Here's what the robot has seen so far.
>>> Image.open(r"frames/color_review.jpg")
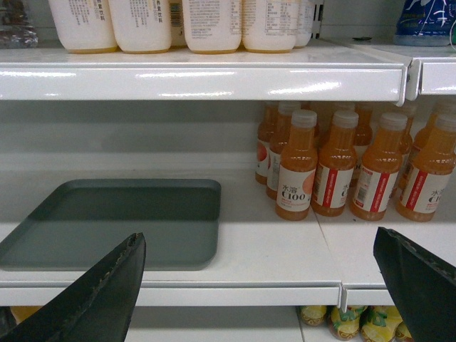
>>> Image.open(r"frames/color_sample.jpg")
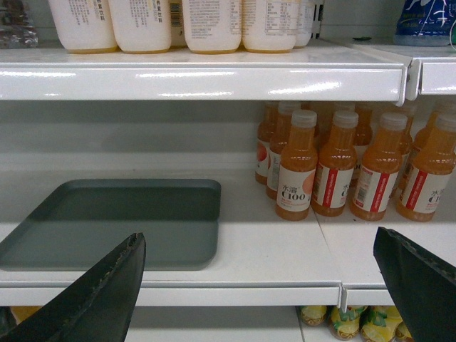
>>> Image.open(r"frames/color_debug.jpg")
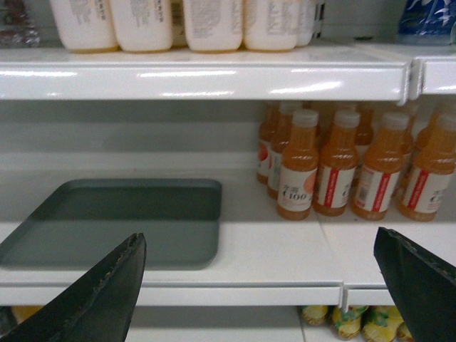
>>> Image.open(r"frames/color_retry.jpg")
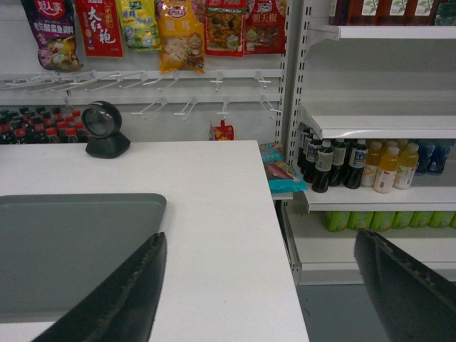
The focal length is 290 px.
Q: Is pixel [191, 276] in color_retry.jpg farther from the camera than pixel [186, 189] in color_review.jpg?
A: no
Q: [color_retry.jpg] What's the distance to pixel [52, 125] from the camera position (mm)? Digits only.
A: 1111
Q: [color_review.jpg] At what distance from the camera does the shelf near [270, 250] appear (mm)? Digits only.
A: 461
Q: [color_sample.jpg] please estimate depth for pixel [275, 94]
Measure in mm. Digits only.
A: 267
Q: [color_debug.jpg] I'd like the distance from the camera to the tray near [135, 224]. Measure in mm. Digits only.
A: 514
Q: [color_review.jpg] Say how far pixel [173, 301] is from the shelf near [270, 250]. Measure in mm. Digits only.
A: 165
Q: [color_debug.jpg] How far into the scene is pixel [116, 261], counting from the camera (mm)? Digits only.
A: 81
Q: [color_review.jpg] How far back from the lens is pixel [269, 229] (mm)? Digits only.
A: 506
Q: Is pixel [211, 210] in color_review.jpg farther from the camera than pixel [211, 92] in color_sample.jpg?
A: yes
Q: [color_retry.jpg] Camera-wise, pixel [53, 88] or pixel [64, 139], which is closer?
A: pixel [64, 139]
